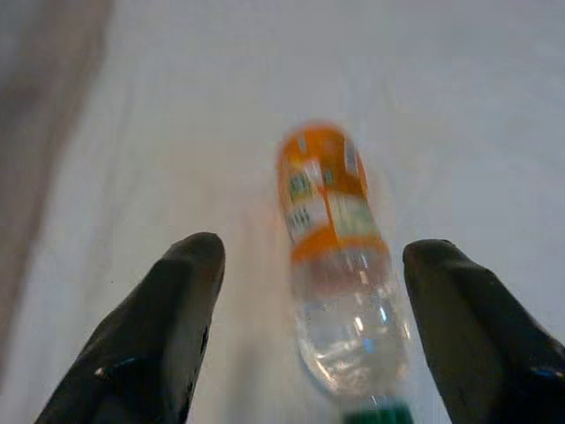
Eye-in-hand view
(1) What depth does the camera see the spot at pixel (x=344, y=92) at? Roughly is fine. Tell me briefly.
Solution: Depth: 33 cm.
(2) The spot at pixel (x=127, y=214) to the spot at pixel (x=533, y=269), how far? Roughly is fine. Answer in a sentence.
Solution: The distance is about 27 cm.
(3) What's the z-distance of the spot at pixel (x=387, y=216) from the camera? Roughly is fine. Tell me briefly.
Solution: 24 cm.
